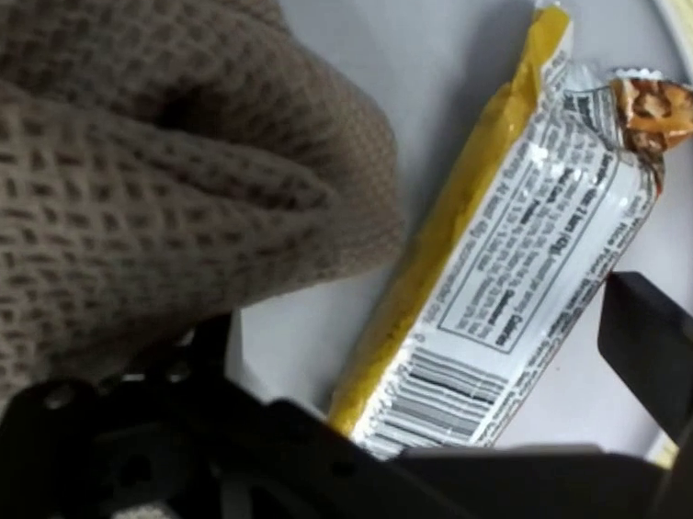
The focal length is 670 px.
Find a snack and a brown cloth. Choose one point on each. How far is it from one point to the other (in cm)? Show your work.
Snack: pixel (552, 186), depth ≈ 14.0 cm
Brown cloth: pixel (42, 157), depth ≈ 10.3 cm
Difference across the image ≈ 9.3 cm
Depth difference = 14.0 - 10.3 = 3.7 cm
Distance = sqrt(difference across the image^2 + depth difference^2) = sqrt(9.3^2 + 3.7^2) = 10.0 cm
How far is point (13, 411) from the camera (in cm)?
10.1
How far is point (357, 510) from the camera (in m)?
0.076
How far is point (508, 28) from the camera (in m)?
0.150
